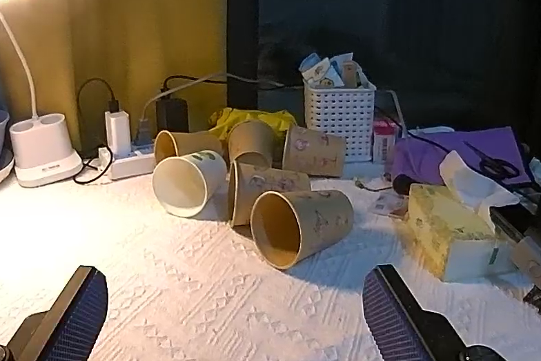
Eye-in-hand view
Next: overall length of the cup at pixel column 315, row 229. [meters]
about 0.097 m
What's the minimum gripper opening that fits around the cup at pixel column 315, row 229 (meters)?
about 0.060 m
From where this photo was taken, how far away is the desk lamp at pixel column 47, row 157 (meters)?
about 0.600 m
